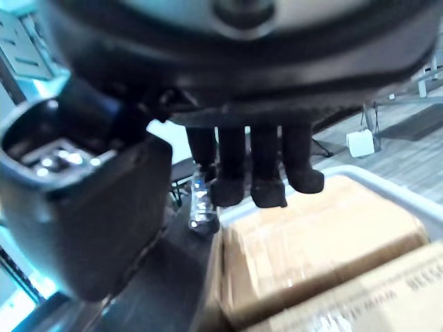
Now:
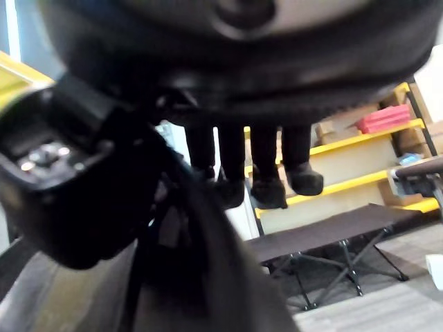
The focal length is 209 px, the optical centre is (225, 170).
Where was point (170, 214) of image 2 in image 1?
moved
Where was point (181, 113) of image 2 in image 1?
on the gripper
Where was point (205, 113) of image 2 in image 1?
on the gripper
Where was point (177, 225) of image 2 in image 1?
moved
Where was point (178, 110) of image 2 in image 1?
on the gripper
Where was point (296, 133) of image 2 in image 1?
on the gripper
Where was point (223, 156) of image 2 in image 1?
on the gripper
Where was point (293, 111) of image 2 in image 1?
on the gripper
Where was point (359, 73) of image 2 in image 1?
on the gripper
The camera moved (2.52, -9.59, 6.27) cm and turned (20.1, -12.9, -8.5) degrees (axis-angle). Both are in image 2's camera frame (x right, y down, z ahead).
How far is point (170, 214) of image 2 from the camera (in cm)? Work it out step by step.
Same point in image 1: it moved, so can't triangulate
Estimated depth ≈ 7.8 cm
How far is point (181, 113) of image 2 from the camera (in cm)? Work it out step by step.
Same point in image 1: it moves with the camera, so can't triangulate
Estimated depth ≈ 6.6 cm
